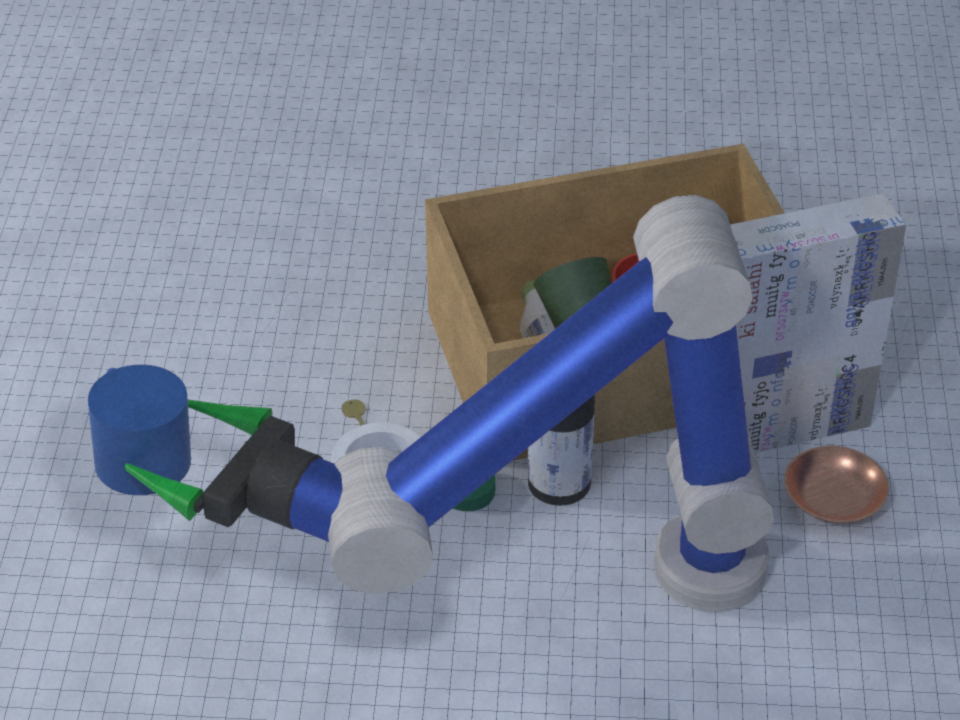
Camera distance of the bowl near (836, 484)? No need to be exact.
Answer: 2.3 m
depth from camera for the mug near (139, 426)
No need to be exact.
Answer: 1.9 m
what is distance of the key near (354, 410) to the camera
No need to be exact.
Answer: 2.4 m
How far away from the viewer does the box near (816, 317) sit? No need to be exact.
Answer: 2.2 m
